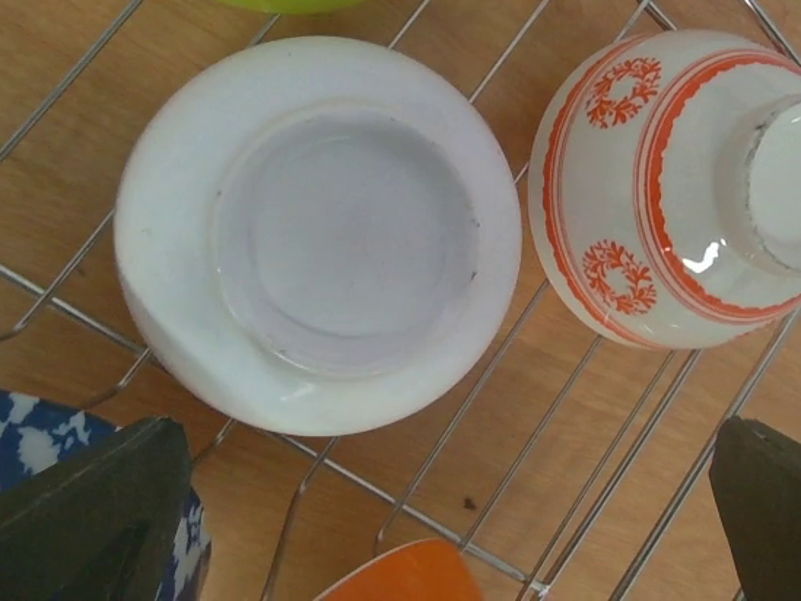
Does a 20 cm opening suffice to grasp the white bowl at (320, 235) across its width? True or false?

true

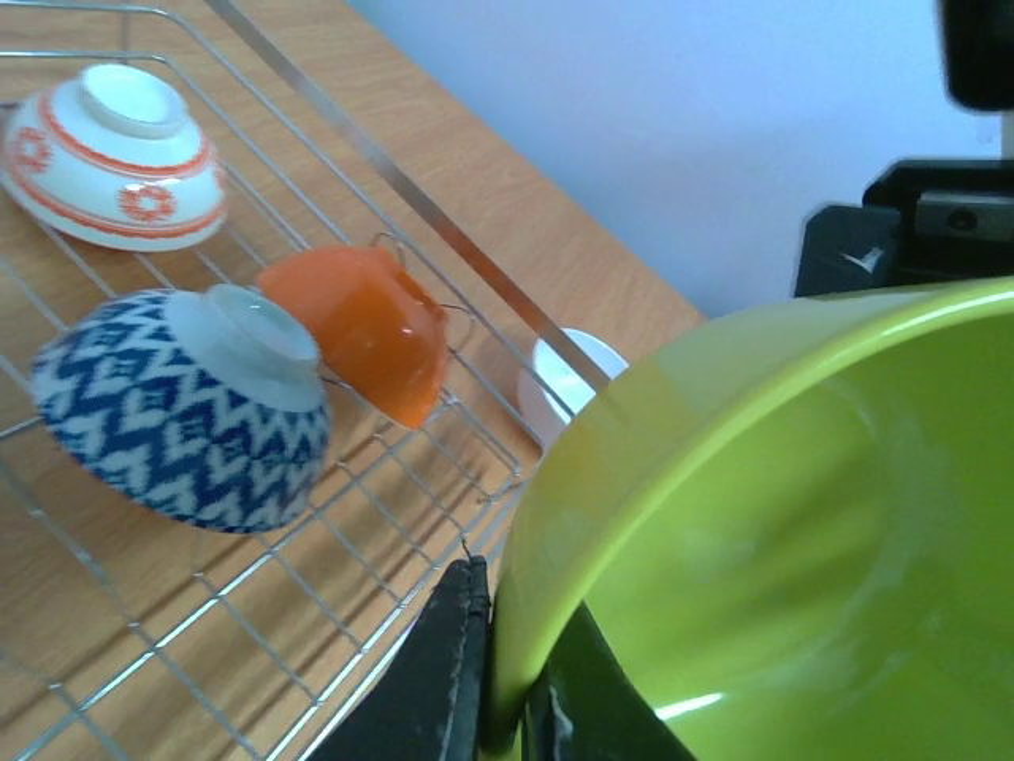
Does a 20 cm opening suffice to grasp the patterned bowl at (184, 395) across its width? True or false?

true

